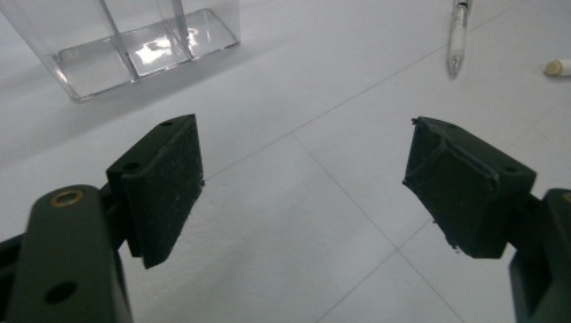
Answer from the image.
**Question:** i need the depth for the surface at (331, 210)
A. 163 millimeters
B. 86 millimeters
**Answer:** A. 163 millimeters

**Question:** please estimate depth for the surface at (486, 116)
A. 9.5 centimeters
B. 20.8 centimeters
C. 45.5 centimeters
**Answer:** B. 20.8 centimeters

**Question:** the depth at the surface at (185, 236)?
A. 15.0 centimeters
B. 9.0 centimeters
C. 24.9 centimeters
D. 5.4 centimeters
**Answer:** A. 15.0 centimeters

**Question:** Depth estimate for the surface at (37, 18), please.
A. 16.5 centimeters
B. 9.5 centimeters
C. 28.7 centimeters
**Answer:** A. 16.5 centimeters

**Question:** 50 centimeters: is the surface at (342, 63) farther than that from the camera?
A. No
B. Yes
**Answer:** A. No

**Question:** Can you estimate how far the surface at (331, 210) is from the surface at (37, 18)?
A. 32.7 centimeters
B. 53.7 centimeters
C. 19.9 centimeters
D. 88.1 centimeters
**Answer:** C. 19.9 centimeters

